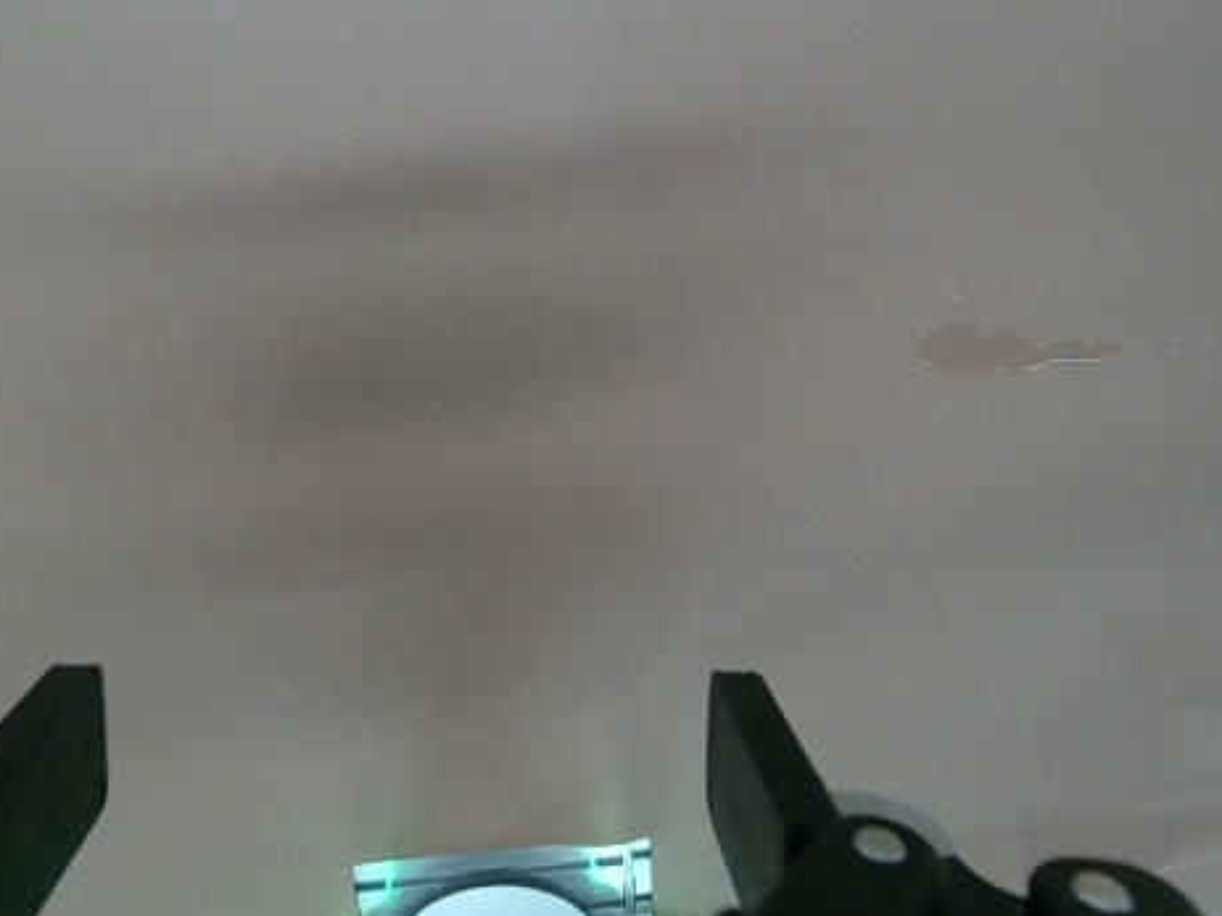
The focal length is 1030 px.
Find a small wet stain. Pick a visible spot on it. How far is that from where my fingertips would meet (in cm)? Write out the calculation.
Where the fingertips would meet: pixel (411, 693), depth: about 16.4 cm
Small wet stain: pixel (956, 349), depth: about 55.5 cm
Ahead = object depth - fingertip depth = 55.5 - 16.4 = 39.1 cm
Right of the fingertips: about 27.3 cm
Down from the fingertips: about -3.9 cm
Total distance = sqrt(ahead^2 + right^2 + down^2) = sqrt(39.1^2 + 27.3^2 + (-3.9)^2) = 47.8 cm
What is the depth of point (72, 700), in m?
0.139
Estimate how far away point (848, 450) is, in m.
0.572
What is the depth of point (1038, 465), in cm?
58.1
